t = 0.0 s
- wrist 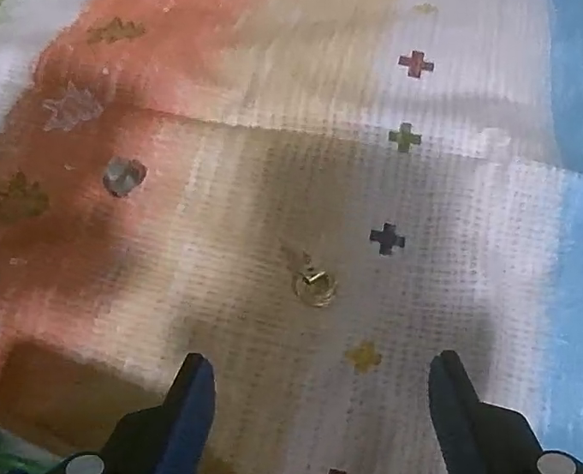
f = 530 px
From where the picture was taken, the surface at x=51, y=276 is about 23.3 centimeters away.
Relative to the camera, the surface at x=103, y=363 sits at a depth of 21.5 centimeters.
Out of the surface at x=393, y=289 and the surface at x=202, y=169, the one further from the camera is the surface at x=202, y=169.
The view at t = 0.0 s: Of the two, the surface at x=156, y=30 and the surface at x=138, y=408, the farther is the surface at x=156, y=30.
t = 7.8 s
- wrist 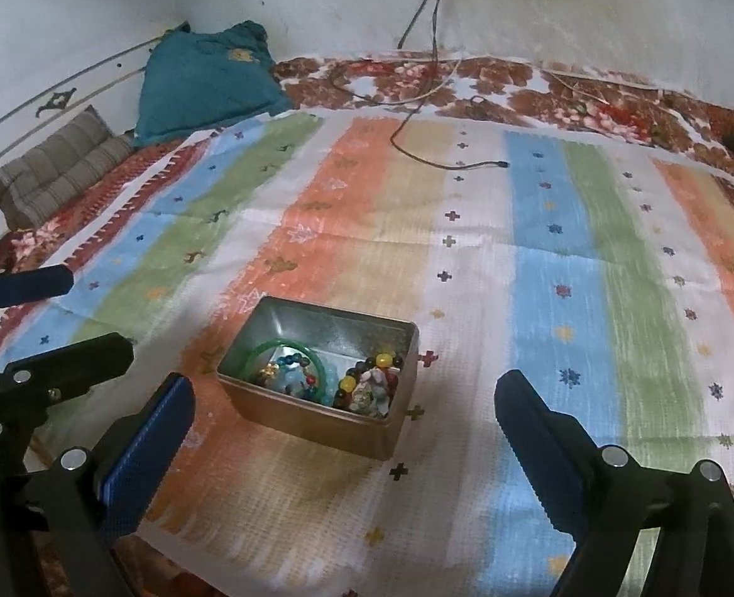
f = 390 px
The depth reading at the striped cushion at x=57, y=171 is 63.8 centimeters.
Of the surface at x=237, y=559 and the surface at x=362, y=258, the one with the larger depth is the surface at x=362, y=258.
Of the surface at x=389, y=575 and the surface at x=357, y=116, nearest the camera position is the surface at x=389, y=575.
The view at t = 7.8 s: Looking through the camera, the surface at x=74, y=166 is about 67.0 centimeters away.
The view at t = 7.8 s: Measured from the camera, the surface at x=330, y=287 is 42.8 centimeters away.
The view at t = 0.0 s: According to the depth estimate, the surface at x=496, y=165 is 24.7 centimeters from the camera.
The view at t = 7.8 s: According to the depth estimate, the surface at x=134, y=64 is 88.5 centimeters from the camera.
